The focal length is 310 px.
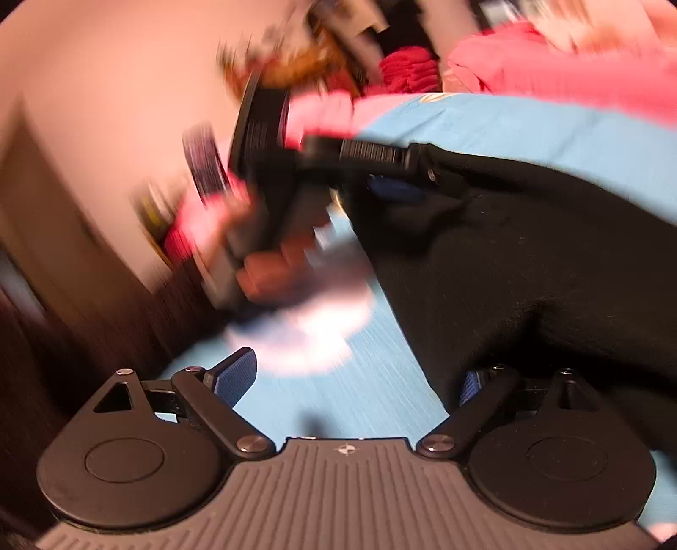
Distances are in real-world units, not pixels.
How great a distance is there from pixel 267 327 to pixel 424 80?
2.224 metres

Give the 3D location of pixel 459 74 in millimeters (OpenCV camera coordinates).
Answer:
(430, -750, 960)

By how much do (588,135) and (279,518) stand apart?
43.3 cm

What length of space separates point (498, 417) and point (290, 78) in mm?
2067

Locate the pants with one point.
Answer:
[529, 271]

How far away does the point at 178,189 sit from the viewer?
1.822m

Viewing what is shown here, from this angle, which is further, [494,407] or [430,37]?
[430,37]

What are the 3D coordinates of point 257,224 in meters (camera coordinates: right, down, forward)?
(-0.066, -0.037, 0.230)

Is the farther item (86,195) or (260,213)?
(86,195)

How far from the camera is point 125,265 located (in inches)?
72.15

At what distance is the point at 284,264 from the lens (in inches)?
9.68

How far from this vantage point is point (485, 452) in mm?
50

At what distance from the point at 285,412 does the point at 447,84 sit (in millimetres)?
1281

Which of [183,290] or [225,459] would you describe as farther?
[183,290]

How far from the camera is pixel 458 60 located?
3.180ft

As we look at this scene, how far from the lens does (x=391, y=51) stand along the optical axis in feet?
6.174

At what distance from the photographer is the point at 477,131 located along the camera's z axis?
1.333 feet

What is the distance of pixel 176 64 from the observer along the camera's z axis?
1496 millimetres
